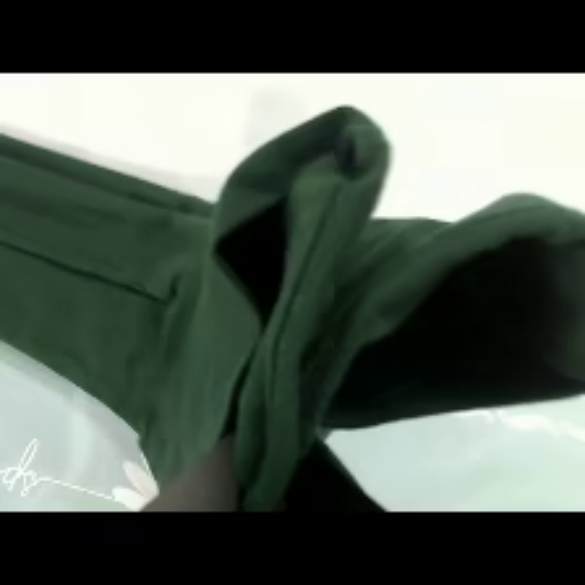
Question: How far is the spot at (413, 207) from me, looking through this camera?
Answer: About 14.0 in.

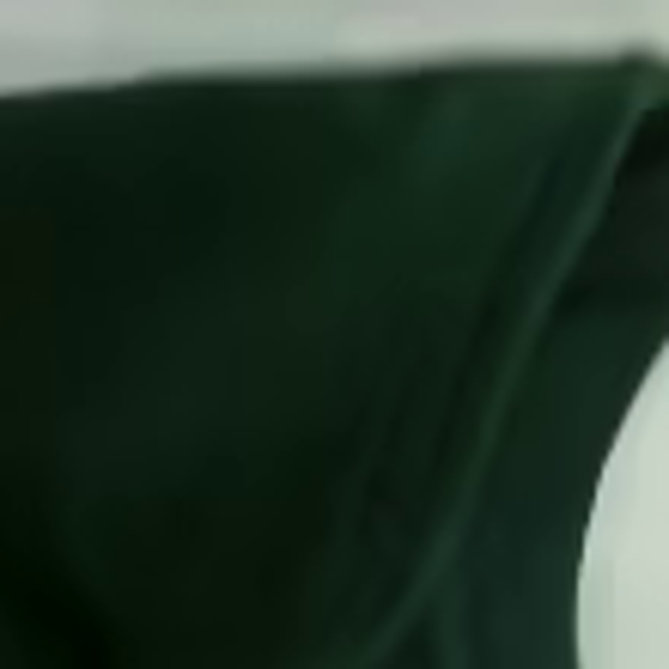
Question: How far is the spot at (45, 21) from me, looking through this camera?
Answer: About 9.2 in.

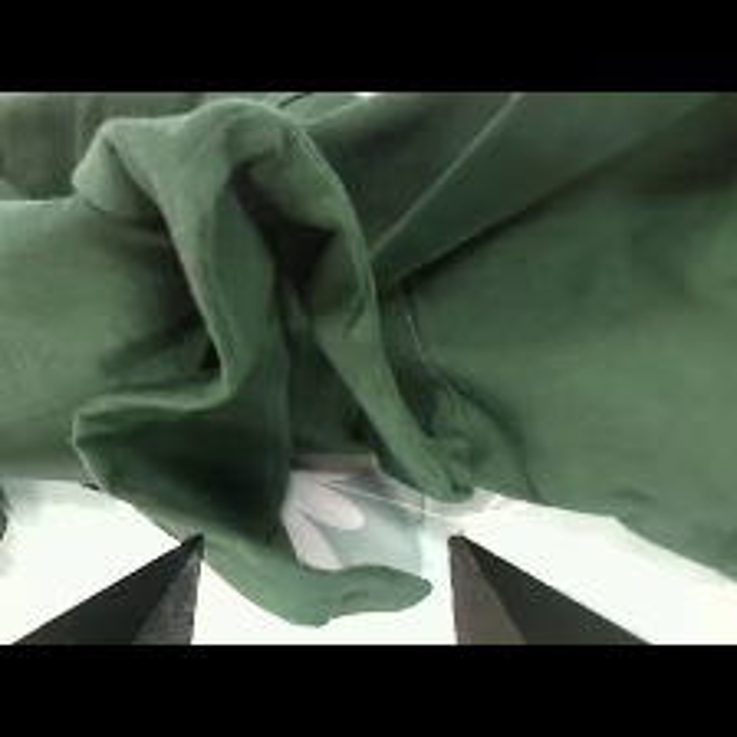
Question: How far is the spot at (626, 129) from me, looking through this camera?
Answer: About 7.6 in.

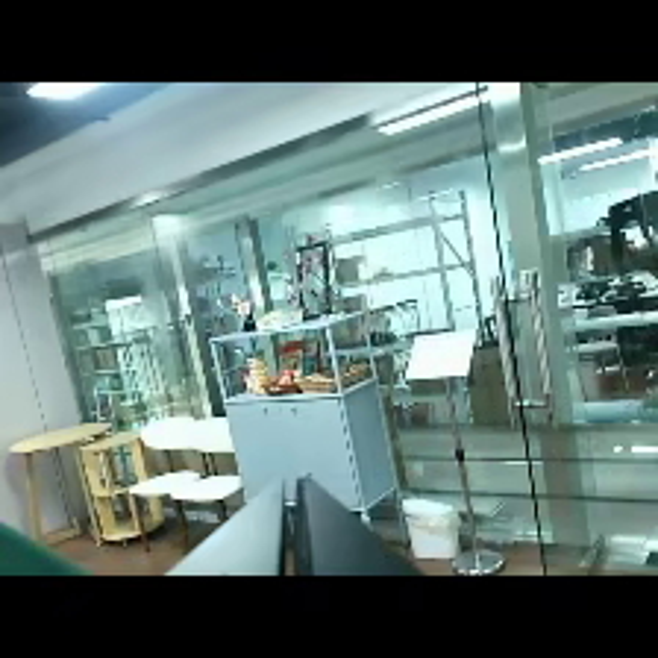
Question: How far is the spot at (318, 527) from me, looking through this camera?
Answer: About 6.2 in.

